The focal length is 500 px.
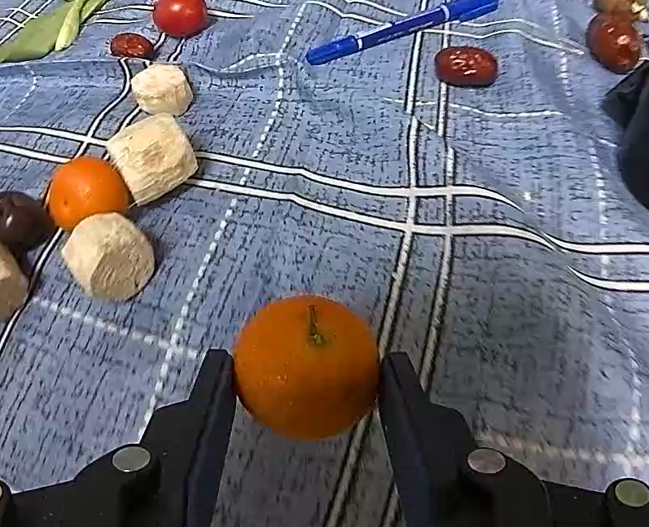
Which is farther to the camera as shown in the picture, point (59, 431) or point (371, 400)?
point (59, 431)

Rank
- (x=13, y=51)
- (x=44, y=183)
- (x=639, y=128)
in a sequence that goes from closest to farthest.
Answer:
1. (x=639, y=128)
2. (x=44, y=183)
3. (x=13, y=51)

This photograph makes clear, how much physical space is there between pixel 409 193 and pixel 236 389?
110 millimetres

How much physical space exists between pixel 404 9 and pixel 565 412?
240 mm

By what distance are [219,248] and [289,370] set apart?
0.088 meters

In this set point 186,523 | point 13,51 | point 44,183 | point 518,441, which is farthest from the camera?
point 13,51

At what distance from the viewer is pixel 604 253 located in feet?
0.555

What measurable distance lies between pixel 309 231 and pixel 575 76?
17.3cm

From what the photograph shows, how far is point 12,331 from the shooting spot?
0.164 m

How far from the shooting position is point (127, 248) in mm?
161

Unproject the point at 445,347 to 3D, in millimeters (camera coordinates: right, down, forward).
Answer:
(39, 27, 158)

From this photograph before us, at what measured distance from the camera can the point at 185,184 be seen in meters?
0.202

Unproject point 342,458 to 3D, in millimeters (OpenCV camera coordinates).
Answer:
(6, 58, 140)

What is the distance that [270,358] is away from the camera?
106mm

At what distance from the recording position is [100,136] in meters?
0.222

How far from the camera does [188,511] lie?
0.068 m

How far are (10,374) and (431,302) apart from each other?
0.507 feet

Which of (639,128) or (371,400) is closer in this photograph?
(371,400)

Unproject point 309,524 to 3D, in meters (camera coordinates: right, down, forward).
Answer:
(-0.004, 0.075, 0.130)

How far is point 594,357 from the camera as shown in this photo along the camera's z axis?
0.474ft

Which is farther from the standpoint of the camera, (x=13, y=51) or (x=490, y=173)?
(x=13, y=51)

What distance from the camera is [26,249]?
0.600 ft
